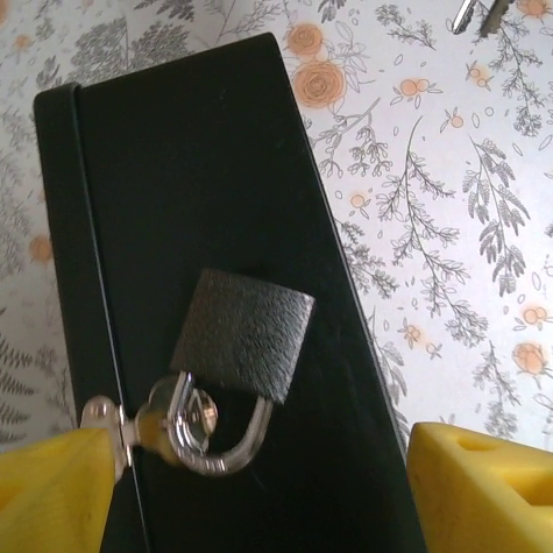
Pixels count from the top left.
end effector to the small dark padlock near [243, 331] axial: 0.028 metres.
